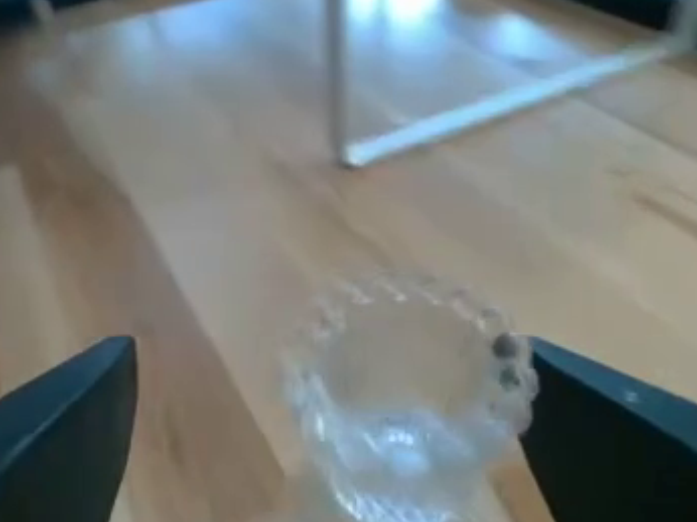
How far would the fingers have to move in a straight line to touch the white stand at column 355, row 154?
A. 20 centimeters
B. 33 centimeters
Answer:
A.
